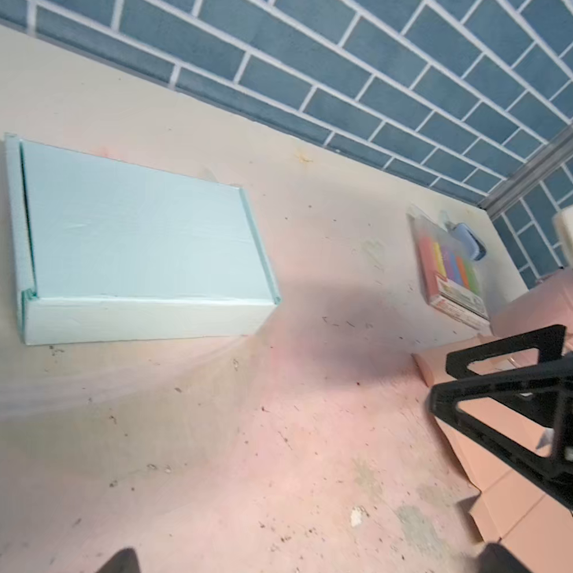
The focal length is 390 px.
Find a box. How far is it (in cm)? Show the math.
Location: (139, 252)
Opposite edges: (13, 239), (256, 228)
Size in pixels = √((256 − 13)² + (239 − 228)²) = 243 px
True size ≈ 15.2 cm
Depth = focal length × true size ÷ size in pixels = 390 × 15.2 ÷ 243 = 24.4 cm
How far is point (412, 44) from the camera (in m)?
0.469
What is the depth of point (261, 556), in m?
0.239
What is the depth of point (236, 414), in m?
0.272
